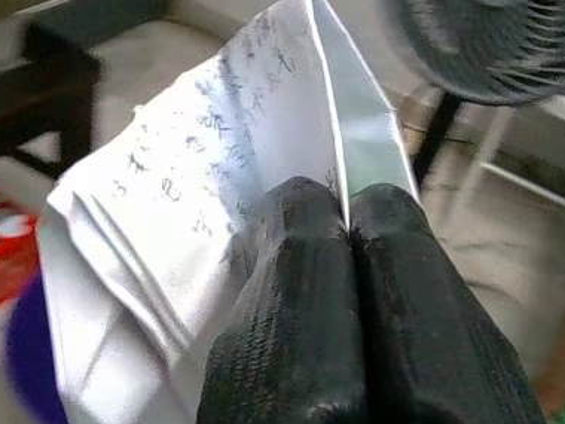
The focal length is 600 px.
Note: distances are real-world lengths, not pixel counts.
Distance (the spot at pixel (387, 311), the spot at pixel (304, 272))	10 millimeters.
depth reading for the spot at pixel (81, 247)	124 millimeters.
depth reading for the spot at pixel (219, 92)	135 millimeters.
